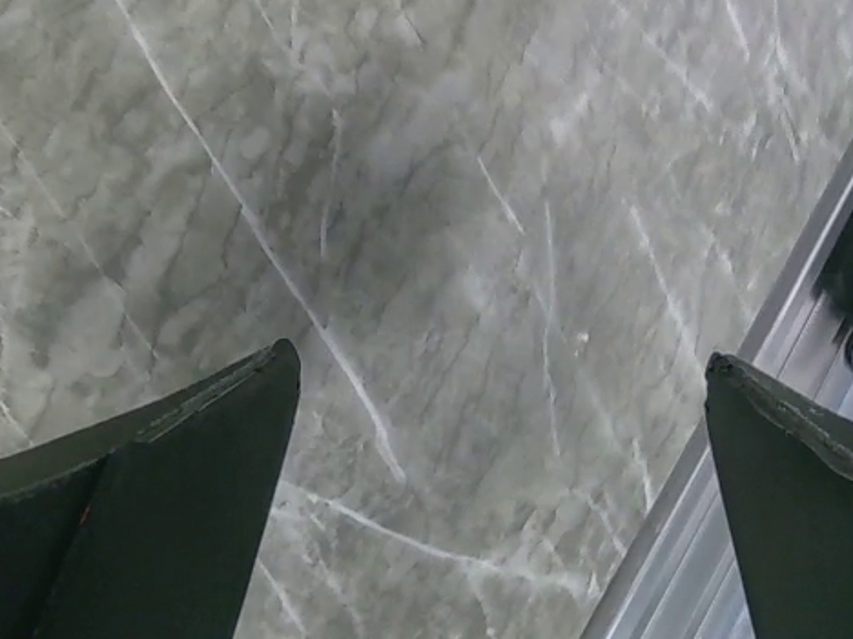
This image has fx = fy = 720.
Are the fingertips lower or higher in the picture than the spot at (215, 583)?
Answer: higher
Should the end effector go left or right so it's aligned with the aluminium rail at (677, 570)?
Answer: right
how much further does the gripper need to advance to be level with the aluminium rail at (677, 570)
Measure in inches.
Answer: 0.6
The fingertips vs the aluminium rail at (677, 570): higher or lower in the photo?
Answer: higher
